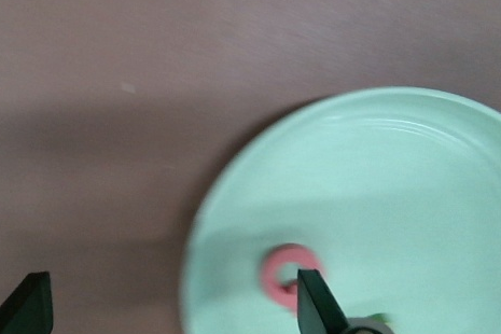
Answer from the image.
depth from camera for the pink letter at 289,274
Measure in millimetres.
about 217 millimeters
Tell me the sideways offset of the pink letter at 289,274 relative to the end effector. Measure in millimetres.
right by 57 millimeters
